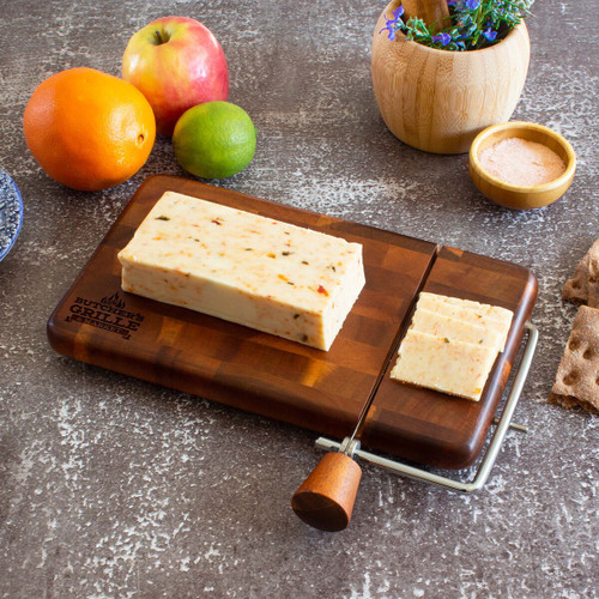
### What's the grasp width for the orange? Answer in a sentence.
The width across the orange works out to 0.085 meters.

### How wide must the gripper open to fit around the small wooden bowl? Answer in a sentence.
Measured across, the small wooden bowl comes to 0.069 meters.

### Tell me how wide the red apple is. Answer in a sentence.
The real-world width of the red apple is close to 0.065 meters.

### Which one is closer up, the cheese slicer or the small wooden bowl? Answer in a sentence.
Of the cheese slicer and the small wooden bowl, the camera is closer to the cheese slicer.

